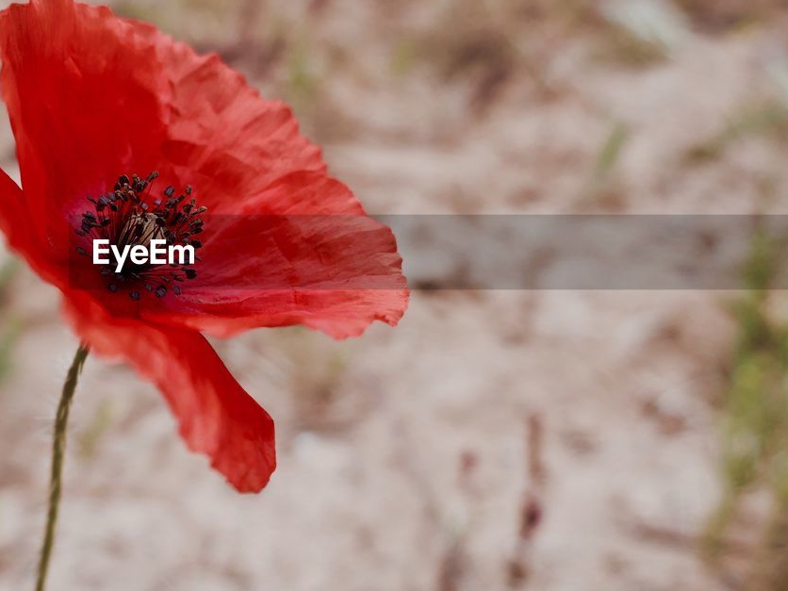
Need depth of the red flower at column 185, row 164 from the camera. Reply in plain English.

It's roughly 17.6 centimeters from the lens.

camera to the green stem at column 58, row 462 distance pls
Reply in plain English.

I'd estimate 14.2 centimeters.

